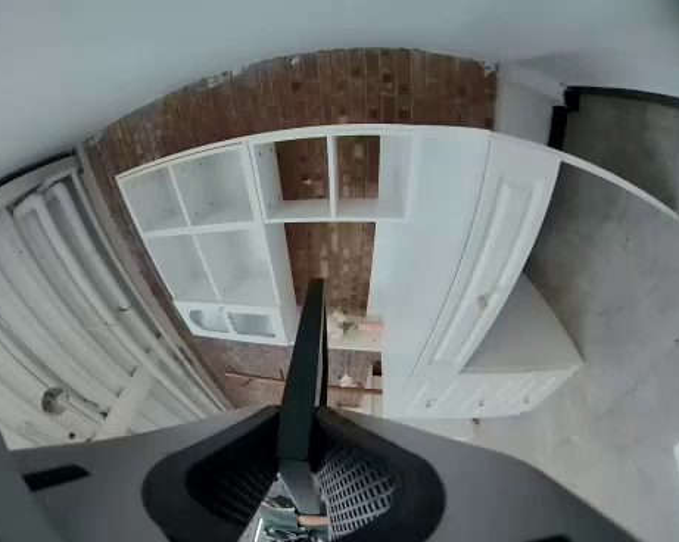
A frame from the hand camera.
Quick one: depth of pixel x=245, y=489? Looks like 5.9 centimeters.
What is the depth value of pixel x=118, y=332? Its depth is about 103.6 centimeters.
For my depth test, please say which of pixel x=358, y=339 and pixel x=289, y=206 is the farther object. The more distant is pixel x=358, y=339.
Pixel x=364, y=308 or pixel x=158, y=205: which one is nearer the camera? That would be pixel x=158, y=205.
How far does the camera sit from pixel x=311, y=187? Its depth is about 96.7 centimeters.
